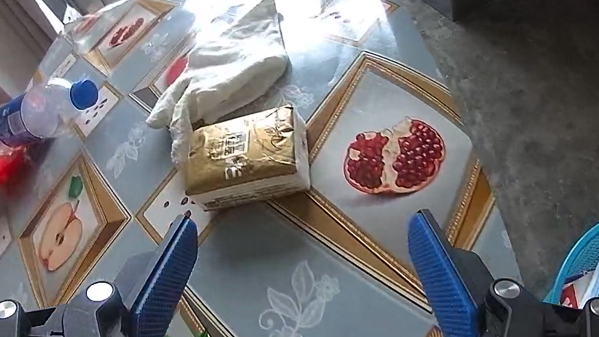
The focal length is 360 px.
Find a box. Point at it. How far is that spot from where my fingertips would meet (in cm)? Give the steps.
Where the fingertips would meet: pixel (302, 229), depth ≈ 12.9 cm
Box: pixel (250, 158), depth ≈ 20.4 cm
Forward = object depth - fingertip depth = 20.4 - 12.9 = 7.5 cm
Right of the fingertips ≈ -2.9 cm
Down from the fingertips ≈ -2.0 cm
Straight-line distance = sqrt(forward^2 + right^2 + down^2) = sqrt(7.5^2 + (-2.9)^2 + (-2.0)^2) = 8.3 cm
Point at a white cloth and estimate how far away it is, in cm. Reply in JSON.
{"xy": [231, 69], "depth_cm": 27.7}
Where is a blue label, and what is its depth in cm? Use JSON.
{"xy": [10, 126], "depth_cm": 32.7}
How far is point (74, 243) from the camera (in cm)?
25.6
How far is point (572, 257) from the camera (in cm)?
33.1
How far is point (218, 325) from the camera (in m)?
0.181
